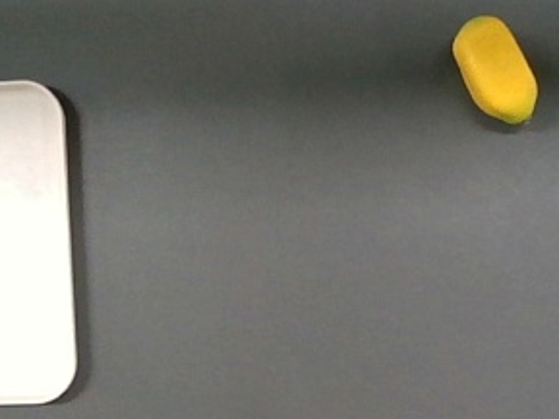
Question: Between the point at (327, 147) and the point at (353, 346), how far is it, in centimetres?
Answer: 16.3 cm

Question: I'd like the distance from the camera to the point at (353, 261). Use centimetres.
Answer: 60.3 cm

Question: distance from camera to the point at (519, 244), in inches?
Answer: 23.0 in

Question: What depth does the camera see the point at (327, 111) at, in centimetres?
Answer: 61.9 cm

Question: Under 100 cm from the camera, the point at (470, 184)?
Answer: yes

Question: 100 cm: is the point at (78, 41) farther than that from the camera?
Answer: no

